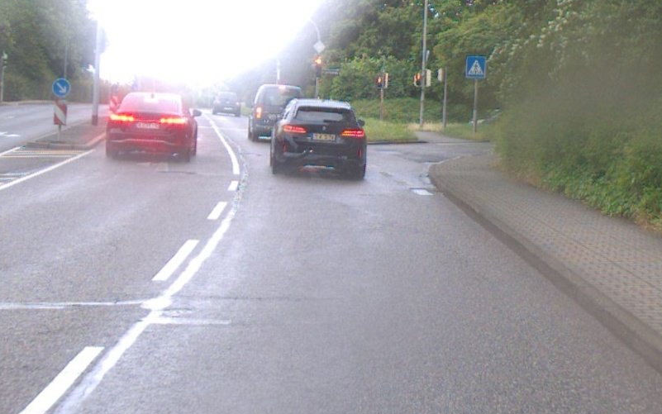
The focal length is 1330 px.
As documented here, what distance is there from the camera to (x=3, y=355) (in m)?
8.15

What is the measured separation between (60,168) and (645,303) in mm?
18862

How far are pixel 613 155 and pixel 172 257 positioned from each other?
27.0 ft

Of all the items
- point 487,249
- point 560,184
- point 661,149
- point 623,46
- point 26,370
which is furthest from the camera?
point 560,184

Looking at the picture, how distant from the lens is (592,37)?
20641 mm

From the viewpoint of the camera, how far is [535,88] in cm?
3072

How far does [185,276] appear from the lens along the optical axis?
38.2 ft

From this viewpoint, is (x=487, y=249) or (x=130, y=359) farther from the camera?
(x=487, y=249)

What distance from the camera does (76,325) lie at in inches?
363

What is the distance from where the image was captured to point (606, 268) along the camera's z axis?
11.5 meters

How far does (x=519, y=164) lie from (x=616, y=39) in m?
7.07

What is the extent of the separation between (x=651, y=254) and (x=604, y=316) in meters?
3.40

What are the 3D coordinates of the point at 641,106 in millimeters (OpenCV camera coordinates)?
(4531, -1390, 19176)

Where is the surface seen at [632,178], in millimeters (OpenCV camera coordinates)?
(3801, -341, 16622)

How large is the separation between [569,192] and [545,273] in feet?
28.2

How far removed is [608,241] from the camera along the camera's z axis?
14.0 m

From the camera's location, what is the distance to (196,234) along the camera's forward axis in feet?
49.6

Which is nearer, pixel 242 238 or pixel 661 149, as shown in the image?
pixel 242 238

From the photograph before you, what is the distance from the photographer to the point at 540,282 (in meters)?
11.7

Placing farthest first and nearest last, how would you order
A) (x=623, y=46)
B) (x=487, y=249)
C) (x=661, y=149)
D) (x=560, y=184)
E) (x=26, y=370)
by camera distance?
(x=560, y=184) → (x=623, y=46) → (x=661, y=149) → (x=487, y=249) → (x=26, y=370)

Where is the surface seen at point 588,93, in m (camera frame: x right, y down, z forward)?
(4.46, -1.86, 22.88)

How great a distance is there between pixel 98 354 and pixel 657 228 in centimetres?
866
